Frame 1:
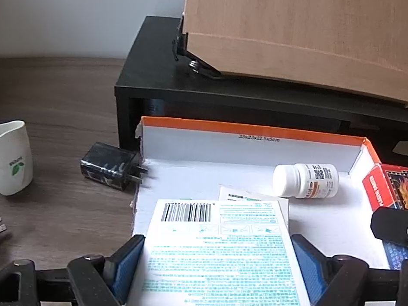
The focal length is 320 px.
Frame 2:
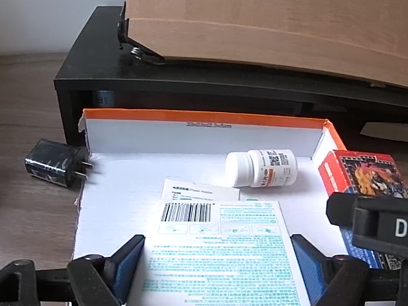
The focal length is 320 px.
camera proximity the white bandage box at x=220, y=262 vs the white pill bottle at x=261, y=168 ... white bandage box
